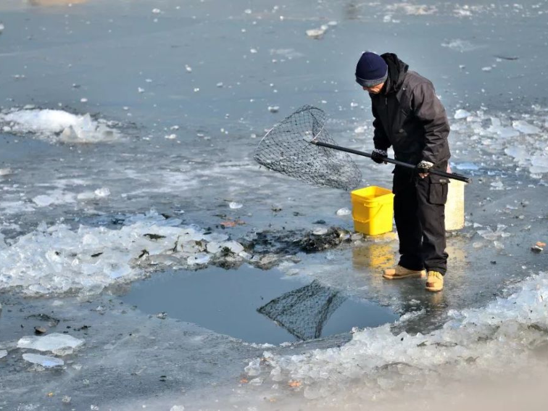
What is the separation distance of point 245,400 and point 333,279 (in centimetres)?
336

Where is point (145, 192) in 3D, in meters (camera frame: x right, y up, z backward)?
(-1.25, 0.12, -16.62)

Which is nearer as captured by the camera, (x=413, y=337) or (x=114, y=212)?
(x=413, y=337)

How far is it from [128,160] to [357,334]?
27.2 feet

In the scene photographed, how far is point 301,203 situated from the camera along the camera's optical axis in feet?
51.9

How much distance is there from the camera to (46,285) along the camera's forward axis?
12592mm

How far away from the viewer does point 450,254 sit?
1352 centimetres

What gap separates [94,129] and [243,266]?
729 cm

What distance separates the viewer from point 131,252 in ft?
44.3

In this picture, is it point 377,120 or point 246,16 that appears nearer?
point 377,120

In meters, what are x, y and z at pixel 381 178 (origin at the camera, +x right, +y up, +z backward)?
(1.08, 0.27, -17.11)

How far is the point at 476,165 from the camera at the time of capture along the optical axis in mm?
17502

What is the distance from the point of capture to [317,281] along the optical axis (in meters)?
12.8

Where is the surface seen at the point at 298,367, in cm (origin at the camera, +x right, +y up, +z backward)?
(14, -95, -1002)

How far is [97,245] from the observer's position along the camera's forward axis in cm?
1355

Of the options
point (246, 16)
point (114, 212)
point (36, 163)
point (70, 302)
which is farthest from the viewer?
point (246, 16)

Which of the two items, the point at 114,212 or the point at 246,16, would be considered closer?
the point at 114,212

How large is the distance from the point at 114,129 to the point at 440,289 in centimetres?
914

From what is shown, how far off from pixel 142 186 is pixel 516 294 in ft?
20.0

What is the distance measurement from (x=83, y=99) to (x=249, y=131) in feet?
11.0

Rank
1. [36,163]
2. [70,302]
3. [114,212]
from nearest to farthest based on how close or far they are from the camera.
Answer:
1. [70,302]
2. [114,212]
3. [36,163]

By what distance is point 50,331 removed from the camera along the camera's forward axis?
1135cm

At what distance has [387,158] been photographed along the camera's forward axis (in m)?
12.3
